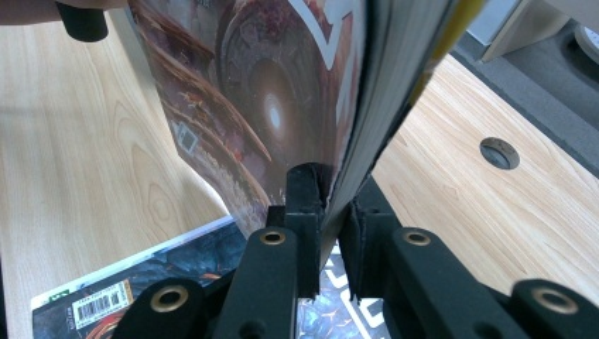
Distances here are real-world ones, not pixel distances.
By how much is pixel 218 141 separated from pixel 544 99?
168.5 centimetres

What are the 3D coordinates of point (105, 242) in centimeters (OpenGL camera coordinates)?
(-17.5, -6.6, -27.5)

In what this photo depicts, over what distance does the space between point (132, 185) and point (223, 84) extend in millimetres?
208

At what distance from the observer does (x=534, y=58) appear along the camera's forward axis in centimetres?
153.3

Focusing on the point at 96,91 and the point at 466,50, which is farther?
the point at 466,50

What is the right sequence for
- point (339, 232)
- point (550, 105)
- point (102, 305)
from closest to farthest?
point (339, 232) < point (102, 305) < point (550, 105)

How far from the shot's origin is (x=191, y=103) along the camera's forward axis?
19.4cm

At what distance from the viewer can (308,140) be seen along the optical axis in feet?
0.334

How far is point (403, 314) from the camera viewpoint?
64 mm

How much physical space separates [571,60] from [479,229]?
6.003 ft

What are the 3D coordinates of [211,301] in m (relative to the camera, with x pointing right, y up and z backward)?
(-0.018, -0.027, -0.061)

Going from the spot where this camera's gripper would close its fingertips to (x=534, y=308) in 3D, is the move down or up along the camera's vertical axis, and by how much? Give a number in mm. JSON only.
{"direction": "down", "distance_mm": 17}

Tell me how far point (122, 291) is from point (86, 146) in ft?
0.557

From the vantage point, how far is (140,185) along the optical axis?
1.011 ft

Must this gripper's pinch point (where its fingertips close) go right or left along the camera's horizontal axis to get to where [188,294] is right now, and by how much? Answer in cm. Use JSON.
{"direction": "left", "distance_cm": 2.9}

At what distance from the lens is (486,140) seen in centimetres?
39.1

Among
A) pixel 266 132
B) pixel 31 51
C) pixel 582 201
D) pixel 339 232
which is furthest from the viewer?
pixel 31 51

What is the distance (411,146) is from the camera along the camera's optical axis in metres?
0.372

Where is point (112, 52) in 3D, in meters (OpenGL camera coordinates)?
(-0.250, 0.155, -0.408)

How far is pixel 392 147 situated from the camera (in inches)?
14.47

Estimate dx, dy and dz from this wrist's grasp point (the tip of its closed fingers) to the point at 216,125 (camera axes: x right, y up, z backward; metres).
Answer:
(-0.058, 0.033, -0.073)

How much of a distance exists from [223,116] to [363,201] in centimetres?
11.6

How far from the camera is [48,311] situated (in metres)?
0.237

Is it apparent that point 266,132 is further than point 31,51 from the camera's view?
No

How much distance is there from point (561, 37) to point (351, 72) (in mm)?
2237

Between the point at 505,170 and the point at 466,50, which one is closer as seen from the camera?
the point at 505,170

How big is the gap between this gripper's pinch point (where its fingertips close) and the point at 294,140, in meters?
0.021
